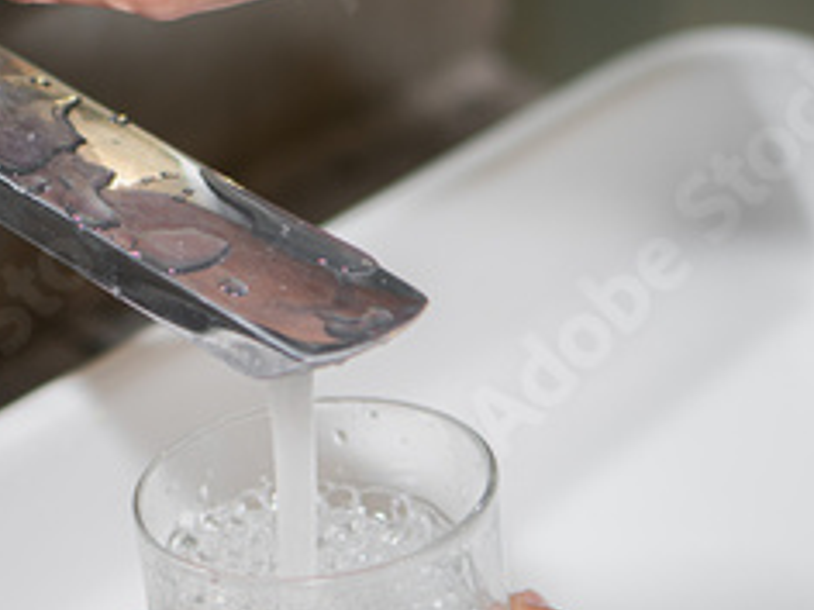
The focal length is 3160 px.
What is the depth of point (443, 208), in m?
0.860
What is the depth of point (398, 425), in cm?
68.6
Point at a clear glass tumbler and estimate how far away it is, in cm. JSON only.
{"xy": [363, 570], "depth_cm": 62.8}
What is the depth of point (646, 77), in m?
0.918
